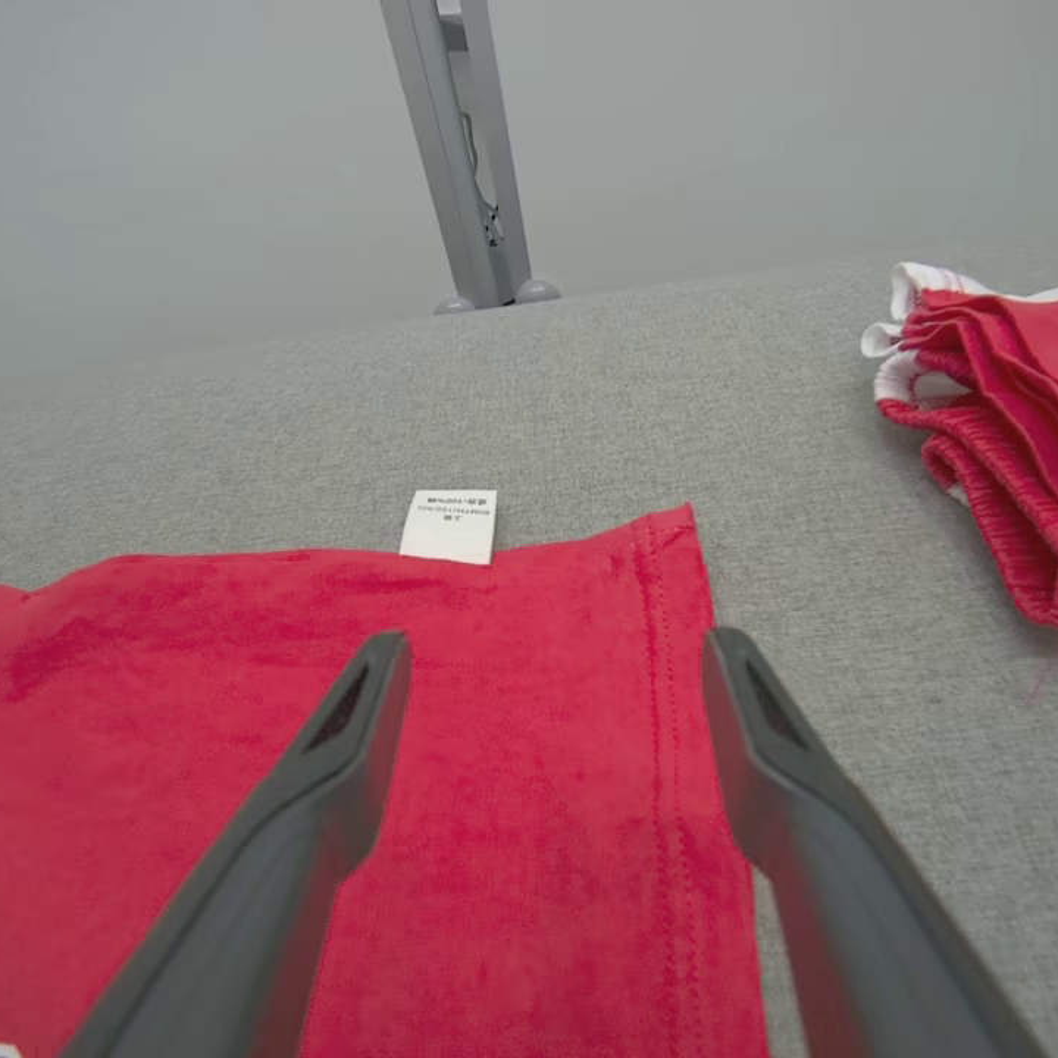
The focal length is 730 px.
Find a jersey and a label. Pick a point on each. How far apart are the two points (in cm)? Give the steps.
Jersey: at (118, 735), depth ≈ 18.9 cm
Label: at (450, 528), depth ≈ 21.1 cm
Offset in the image plane ≈ 10.1 cm
Depth offset = 21.1 - 18.9 = 2.2 cm
Straight-line distance = sqrt(offset in the image plane^2 + depth offset^2) = sqrt(10.1^2 + 2.2^2) = 10.3 cm
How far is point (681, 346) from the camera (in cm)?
29.1
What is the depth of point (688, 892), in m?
0.143
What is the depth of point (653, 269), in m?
0.610
